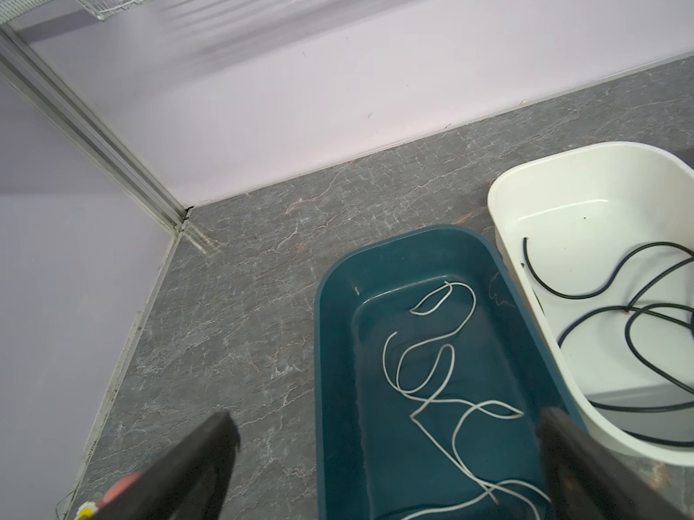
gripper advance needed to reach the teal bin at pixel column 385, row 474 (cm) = 8.2
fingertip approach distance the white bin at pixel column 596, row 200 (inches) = 10.1
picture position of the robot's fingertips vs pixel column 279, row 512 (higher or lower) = higher
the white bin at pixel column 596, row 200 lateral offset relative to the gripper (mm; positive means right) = 237
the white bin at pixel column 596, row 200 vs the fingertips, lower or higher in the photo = higher
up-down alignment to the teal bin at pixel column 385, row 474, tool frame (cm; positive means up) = -16.3
